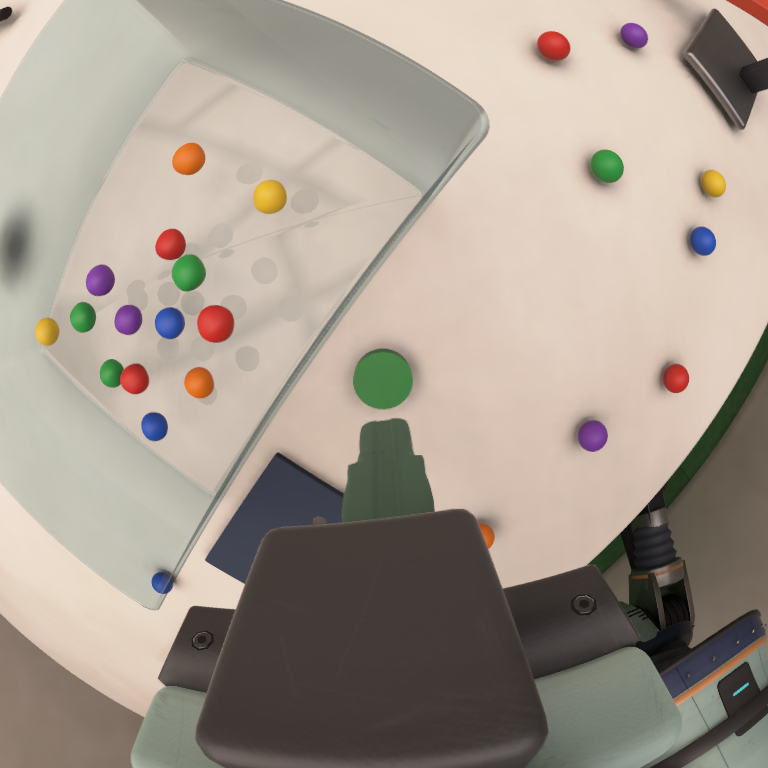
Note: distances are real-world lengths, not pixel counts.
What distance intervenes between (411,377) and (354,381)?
0.038 m

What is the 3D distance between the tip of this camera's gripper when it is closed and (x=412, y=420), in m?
0.098

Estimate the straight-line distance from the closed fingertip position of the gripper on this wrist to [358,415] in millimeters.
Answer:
95

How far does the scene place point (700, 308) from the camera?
0.777 feet

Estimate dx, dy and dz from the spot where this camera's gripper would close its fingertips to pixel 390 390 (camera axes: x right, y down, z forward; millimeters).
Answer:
(3, -20, 75)

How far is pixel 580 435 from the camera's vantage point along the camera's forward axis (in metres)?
0.256

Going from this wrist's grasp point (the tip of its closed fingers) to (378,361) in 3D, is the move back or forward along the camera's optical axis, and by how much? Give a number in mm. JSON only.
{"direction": "forward", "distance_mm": 69}

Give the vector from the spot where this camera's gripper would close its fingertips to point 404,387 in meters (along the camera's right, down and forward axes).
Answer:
(0.013, -0.022, 0.075)

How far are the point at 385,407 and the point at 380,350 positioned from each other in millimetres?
39

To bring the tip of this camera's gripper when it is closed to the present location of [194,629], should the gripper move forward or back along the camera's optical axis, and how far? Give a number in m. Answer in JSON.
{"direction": "back", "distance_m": 0.117}

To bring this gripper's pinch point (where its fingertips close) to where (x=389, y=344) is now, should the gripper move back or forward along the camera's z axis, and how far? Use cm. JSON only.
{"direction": "forward", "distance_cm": 7.8}

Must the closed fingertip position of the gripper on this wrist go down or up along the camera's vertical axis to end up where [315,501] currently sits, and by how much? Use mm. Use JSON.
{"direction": "down", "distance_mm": 69}

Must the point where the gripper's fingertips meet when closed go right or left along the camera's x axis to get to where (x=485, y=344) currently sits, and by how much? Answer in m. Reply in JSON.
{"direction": "right", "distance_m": 0.070}

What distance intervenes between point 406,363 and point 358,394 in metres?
0.039

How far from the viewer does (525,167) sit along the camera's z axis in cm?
20.7

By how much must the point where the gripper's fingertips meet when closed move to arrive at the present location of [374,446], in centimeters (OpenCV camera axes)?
(-0.5, 0.0, -2.8)

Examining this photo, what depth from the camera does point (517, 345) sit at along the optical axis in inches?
9.70

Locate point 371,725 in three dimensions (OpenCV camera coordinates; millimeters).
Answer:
(-1, 28, 20)

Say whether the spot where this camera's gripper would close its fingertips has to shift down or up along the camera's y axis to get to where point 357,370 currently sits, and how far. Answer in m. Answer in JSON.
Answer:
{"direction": "up", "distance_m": 0.033}

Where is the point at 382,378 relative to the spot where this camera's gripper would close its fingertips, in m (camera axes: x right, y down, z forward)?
(-0.002, -0.028, 0.073)
